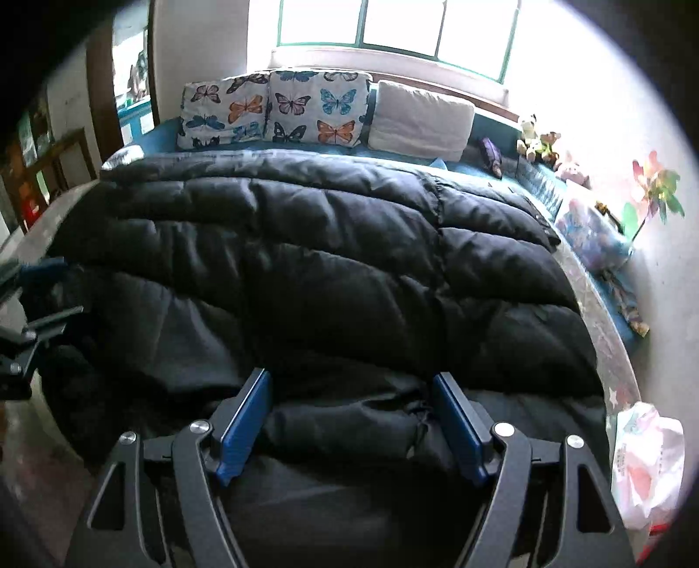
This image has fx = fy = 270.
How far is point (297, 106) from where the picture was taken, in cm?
122.5 cm.
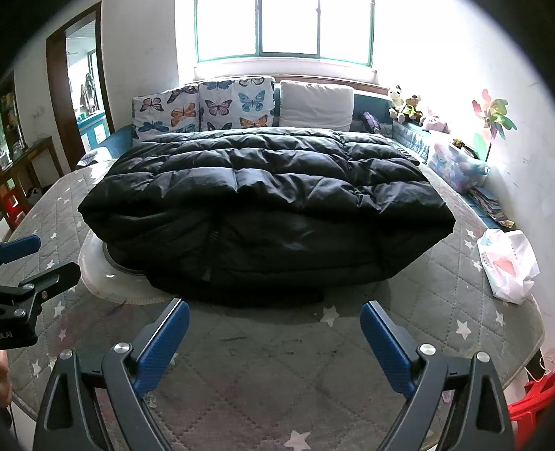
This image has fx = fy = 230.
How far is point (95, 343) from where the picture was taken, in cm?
14.7 cm.
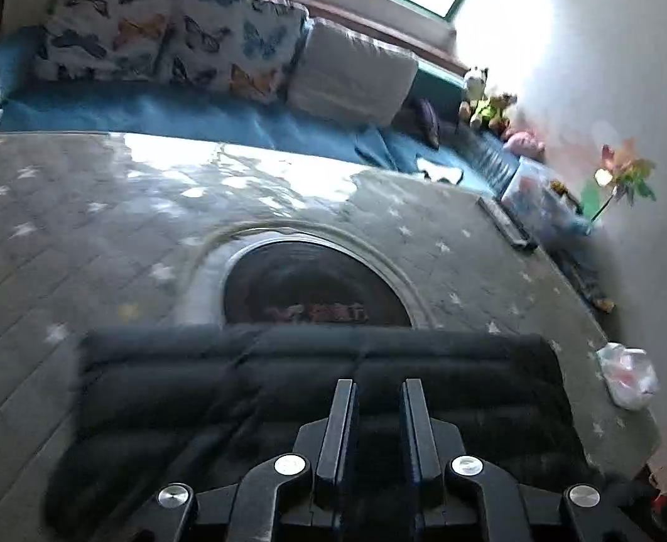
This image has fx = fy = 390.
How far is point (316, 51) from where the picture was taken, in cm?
164.8 cm.
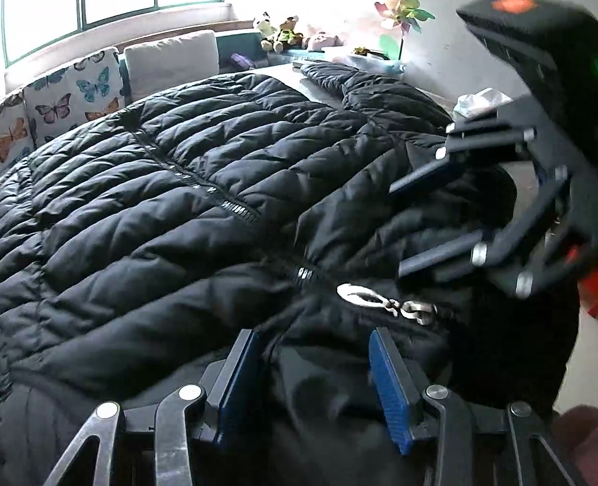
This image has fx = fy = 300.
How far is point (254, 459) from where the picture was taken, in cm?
8.9 cm.
